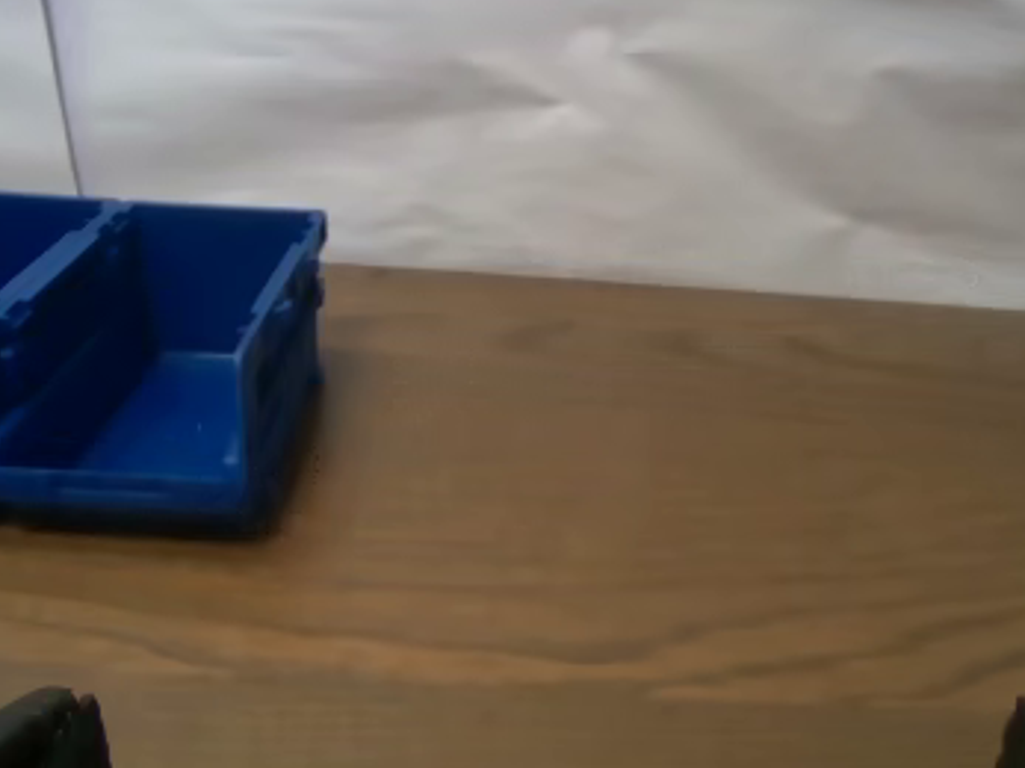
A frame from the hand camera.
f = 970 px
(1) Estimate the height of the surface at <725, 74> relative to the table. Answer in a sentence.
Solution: It's 13.6 cm up.
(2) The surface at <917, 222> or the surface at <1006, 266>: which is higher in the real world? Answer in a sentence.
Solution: It's the surface at <917, 222>.
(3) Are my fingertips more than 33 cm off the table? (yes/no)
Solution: no
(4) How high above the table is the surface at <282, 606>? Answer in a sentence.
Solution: Its height is 0.0 cm.
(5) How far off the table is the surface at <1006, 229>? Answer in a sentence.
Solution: It's 5.6 cm up.
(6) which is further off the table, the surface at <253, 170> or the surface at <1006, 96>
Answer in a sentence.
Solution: The surface at <1006, 96> is higher.
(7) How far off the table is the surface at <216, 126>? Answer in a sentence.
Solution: Its height is 8.5 cm.
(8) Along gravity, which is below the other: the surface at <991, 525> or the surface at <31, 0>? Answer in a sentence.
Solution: The surface at <991, 525> is lower.
